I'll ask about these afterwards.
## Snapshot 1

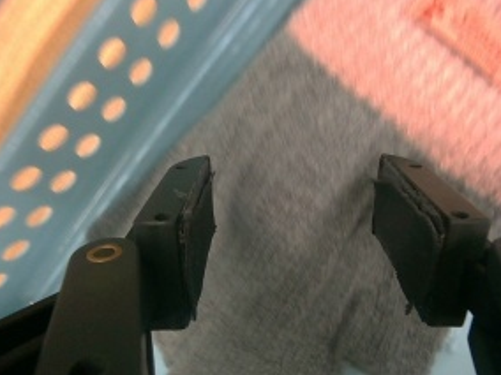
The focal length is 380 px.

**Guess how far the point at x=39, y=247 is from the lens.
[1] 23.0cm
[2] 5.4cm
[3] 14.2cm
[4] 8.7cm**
3

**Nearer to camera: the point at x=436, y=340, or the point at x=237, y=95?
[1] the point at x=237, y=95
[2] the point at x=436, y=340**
2

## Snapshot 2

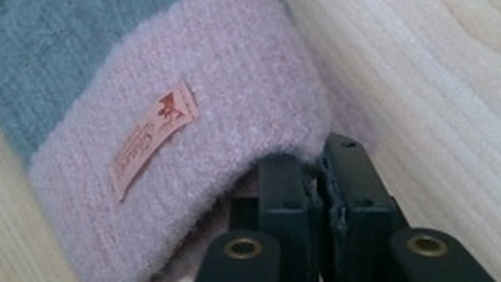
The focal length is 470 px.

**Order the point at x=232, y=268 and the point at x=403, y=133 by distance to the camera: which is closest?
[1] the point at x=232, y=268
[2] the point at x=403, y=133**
1

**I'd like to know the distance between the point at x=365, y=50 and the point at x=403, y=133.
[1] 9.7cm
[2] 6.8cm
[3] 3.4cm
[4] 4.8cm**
3

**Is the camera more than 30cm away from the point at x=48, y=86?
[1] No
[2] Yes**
1

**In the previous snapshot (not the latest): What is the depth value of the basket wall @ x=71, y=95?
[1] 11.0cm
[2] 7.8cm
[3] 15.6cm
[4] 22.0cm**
1

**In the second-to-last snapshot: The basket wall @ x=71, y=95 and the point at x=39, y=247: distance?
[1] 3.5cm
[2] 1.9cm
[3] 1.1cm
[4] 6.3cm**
4

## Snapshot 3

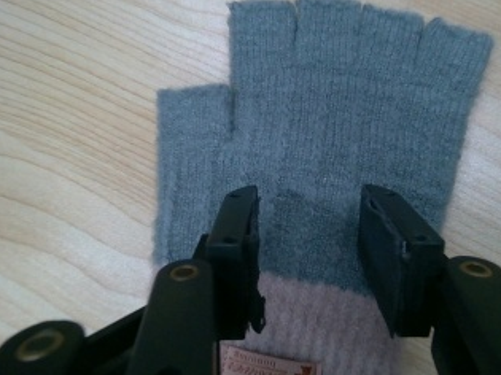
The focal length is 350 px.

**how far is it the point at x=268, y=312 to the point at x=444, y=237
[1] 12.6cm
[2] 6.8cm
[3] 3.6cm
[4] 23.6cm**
2

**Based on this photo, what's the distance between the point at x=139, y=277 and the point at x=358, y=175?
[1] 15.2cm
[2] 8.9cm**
2

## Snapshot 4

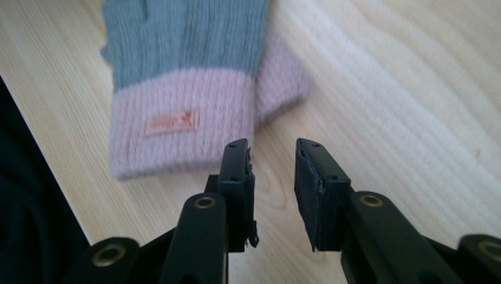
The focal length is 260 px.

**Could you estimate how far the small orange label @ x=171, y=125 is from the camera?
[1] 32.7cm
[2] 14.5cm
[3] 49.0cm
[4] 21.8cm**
2

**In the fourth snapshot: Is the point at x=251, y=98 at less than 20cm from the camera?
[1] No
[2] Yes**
2

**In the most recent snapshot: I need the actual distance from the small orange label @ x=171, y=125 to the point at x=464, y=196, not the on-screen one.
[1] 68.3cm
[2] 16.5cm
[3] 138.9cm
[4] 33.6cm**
2

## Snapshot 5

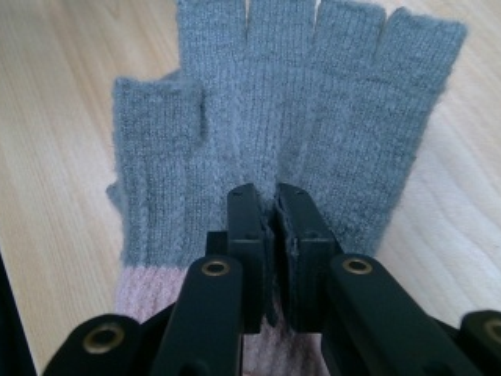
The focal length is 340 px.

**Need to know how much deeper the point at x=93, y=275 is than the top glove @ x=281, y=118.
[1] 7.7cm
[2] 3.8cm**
1

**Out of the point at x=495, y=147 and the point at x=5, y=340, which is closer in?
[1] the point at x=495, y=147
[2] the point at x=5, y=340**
1

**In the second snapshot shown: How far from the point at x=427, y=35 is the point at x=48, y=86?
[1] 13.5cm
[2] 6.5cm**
1

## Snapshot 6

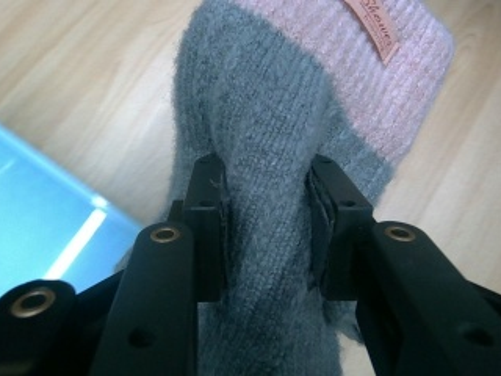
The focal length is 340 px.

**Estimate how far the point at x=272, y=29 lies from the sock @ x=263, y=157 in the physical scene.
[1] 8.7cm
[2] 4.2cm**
2

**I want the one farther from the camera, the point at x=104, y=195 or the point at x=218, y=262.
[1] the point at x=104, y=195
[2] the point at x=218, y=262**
1

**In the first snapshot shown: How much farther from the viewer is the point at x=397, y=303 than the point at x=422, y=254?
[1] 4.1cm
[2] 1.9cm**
1

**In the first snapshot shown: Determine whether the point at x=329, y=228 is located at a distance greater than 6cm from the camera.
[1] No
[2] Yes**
2

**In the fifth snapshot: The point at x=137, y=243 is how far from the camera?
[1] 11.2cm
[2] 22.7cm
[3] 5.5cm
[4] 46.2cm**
1

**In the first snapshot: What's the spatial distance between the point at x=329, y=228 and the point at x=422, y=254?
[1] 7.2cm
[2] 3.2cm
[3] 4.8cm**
3

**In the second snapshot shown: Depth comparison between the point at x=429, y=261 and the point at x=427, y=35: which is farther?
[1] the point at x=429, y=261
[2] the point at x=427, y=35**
2

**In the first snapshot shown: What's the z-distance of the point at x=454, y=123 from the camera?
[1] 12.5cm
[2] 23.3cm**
1

